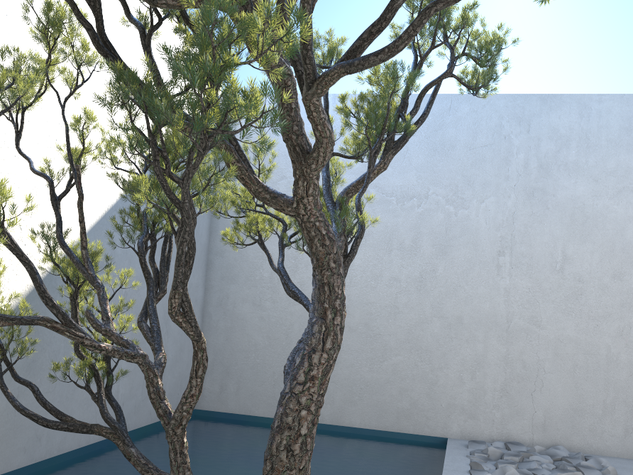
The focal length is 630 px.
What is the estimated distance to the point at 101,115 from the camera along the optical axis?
3.88m

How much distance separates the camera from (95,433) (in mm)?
2509

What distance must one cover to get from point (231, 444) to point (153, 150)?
303cm

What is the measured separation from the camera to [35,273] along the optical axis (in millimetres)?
2059

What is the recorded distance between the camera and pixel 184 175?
187 cm

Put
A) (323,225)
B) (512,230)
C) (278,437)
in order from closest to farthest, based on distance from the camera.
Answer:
1. (278,437)
2. (323,225)
3. (512,230)

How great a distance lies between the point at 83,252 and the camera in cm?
244

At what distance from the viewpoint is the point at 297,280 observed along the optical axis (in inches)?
207

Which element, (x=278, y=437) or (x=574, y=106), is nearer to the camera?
(x=278, y=437)

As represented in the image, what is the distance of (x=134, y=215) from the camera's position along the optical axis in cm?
285

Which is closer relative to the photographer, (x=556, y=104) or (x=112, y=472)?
(x=112, y=472)

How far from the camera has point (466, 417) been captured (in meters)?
4.81

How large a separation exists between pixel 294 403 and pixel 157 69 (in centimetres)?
125

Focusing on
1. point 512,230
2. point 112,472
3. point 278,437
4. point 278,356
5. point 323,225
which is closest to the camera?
point 278,437

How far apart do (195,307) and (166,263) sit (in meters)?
2.54

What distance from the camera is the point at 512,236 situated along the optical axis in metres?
4.90

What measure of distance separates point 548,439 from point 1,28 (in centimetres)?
440

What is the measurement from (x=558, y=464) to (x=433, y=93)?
9.07ft

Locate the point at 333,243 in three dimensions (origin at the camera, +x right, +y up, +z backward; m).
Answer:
(0.06, -0.02, -2.29)

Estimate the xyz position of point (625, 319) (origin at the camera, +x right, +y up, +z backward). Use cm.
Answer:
(232, -61, -463)

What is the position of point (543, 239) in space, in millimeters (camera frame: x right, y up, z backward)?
(1766, -16, -4840)

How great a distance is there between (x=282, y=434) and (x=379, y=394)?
3.04 m

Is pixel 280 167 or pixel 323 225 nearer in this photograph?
pixel 323 225
